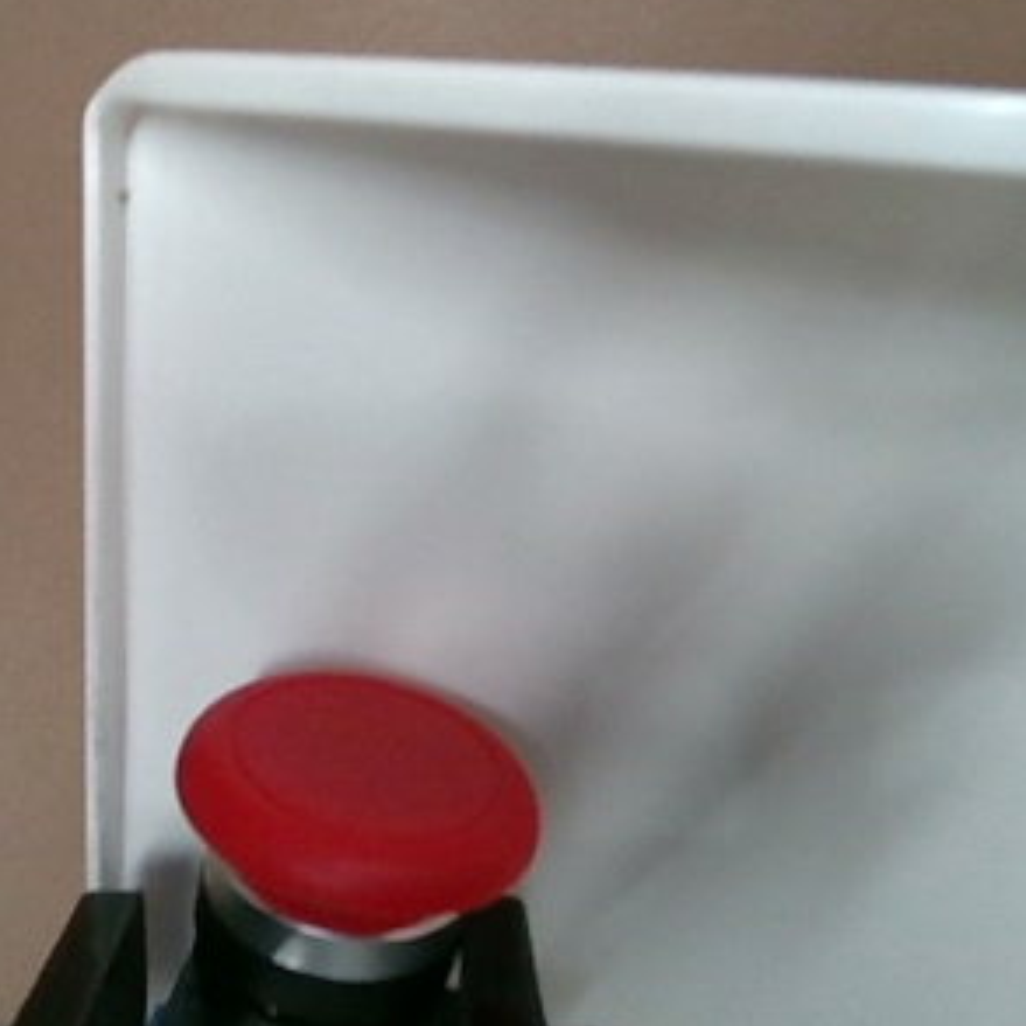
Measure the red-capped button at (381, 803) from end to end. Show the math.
Physical size ≈ 3.5 cm
Edge pixels: (183, 803), (537, 803)
Size in the image = 537 − 183 = 354 px
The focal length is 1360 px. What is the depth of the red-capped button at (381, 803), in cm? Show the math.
Depth = focal length × physical size ÷ size in the image = 1360 × 3.5 ÷ 354 = 13.4 cm
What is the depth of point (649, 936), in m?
0.161
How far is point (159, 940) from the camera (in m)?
0.170
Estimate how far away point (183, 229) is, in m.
0.140
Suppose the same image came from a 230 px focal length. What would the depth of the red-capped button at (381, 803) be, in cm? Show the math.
Depth = focal length × physical size ÷ size in the image = 230 × 3.5 ÷ 354 = 2.3 cm
